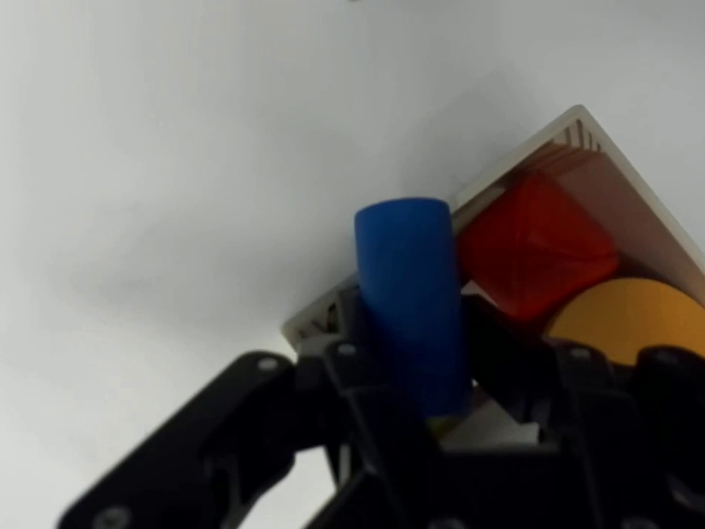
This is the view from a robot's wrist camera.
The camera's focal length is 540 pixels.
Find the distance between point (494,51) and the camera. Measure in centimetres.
26.6
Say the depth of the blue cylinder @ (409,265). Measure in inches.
6.1
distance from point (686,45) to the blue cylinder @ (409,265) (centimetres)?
22.1
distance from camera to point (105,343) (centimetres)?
22.9
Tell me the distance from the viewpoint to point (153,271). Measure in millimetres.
235
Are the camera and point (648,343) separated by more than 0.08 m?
Yep
